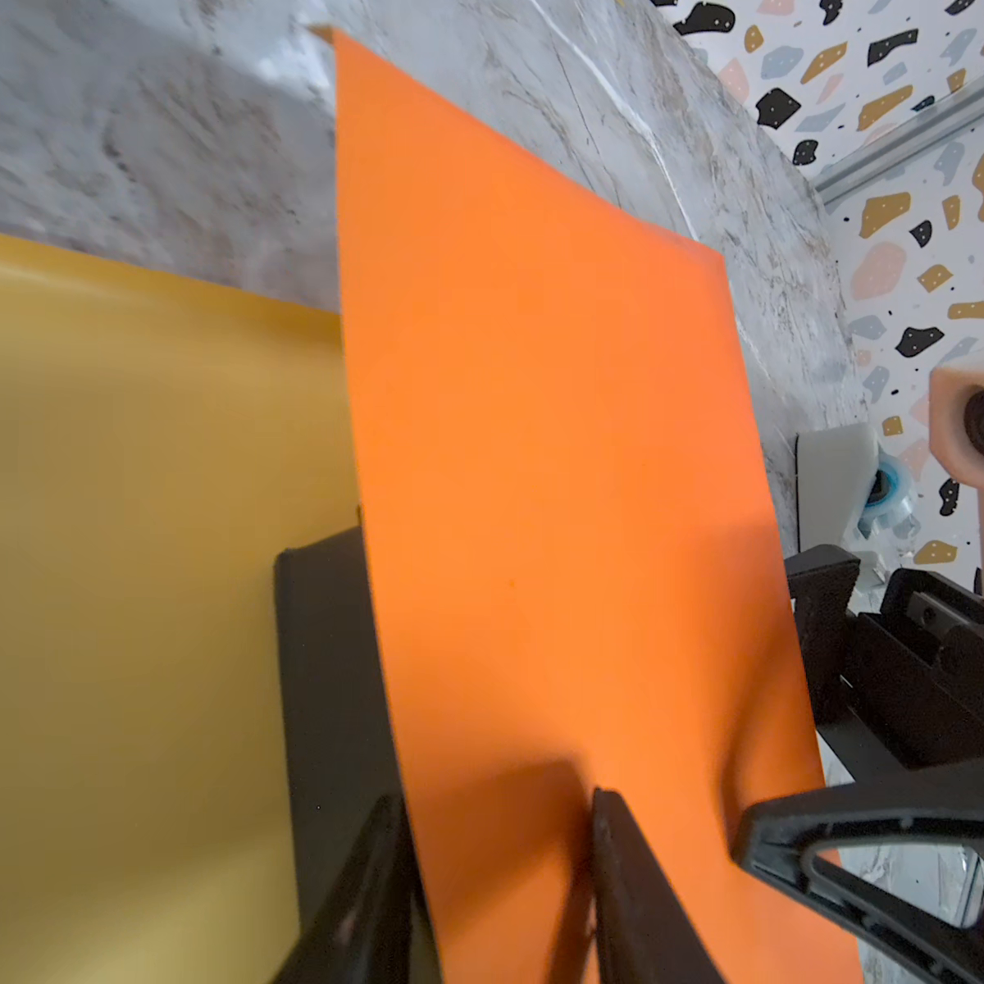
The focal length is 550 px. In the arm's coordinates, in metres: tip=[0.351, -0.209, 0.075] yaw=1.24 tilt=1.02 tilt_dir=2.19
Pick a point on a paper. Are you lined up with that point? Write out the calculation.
Paper: pixel (591, 658)
Where the gripper would land if it went straight down: (508, 824)
Error right in the picture ≈ 0.008 m
Error up in the picture ≈ 0.026 m
Picture right, in the arm's axes = (cos(yaw), sin(yaw)) = (cos(1.24), sin(1.24)) = (0.325, 0.946)
Picture up, in the arm's axes = (-sin(yaw), cos(yaw)) = (-0.946, 0.325)
Move = error right × picture right + error up × picture up = 0.008 × (0.325, 0.946) + 0.026 × (-0.946, 0.325) = (-0.022, 0.016) m
Goal = tip + move = (0.351, -0.209) + (-0.022, 0.016) = (0.329, -0.193) m
Length of the move = √((-0.022)² + 0.016²) = 0.027 m
Lined up (within 0.02 m)? 0.027 ≥ 0.02, so no
